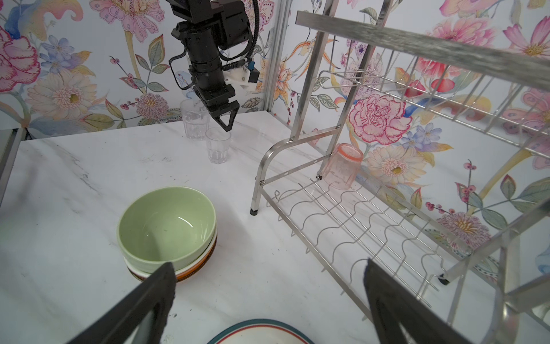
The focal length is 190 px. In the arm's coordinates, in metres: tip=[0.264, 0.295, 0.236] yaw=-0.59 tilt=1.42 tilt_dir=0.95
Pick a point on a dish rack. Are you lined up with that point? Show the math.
Dish rack: pixel (417, 41)
Spot straight below the gripper: below the image
Gap right in the image ≈ 0.094 m
Gap up in the image ≈ 0.115 m
Image right, in the arm's axes = (cos(yaw), sin(yaw)) = (cos(-0.59), sin(-0.59)) = (0.831, -0.556)
Image up, in the arm's axes = (-sin(yaw), cos(yaw)) = (0.556, 0.831)
Move = gap right × image right + gap up × image up = 0.094 × (0.831, -0.556) + 0.115 × (0.556, 0.831) = (0.142, 0.043) m
Target = tip + move = (0.264, 0.295) + (0.142, 0.043) = (0.406, 0.338) m
Length of the move = √(0.142² + 0.043²) = 0.148 m
Lined up (within 0.02 m)? 0.148 ≥ 0.02, so no
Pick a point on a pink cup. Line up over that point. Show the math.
Pink cup: pixel (342, 166)
Spot straight below the gripper: below the image
Gap right in the image ≈ 0.191 m
Gap up in the image ≈ 0.284 m
Image right, in the arm's axes = (cos(yaw), sin(yaw)) = (cos(-0.59), sin(-0.59)) = (0.831, -0.556)
Image up, in the arm's axes = (-sin(yaw), cos(yaw)) = (0.556, 0.831)
Move = gap right × image right + gap up × image up = 0.191 × (0.831, -0.556) + 0.284 × (0.556, 0.831) = (0.317, 0.130) m
Target = tip + move = (0.264, 0.295) + (0.317, 0.130) = (0.581, 0.425) m
Length of the move = √(0.317² + 0.130²) = 0.343 m
Lined up already (within 0.02 m)? 0.343 ≥ 0.02, so no
